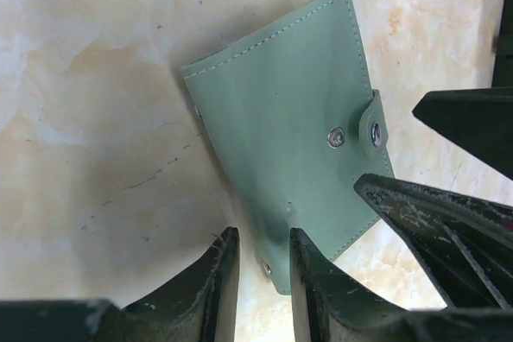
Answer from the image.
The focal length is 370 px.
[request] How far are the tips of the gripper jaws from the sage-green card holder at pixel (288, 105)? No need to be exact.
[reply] approximately 5 centimeters
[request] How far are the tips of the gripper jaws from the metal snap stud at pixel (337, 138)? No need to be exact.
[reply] approximately 5 centimeters
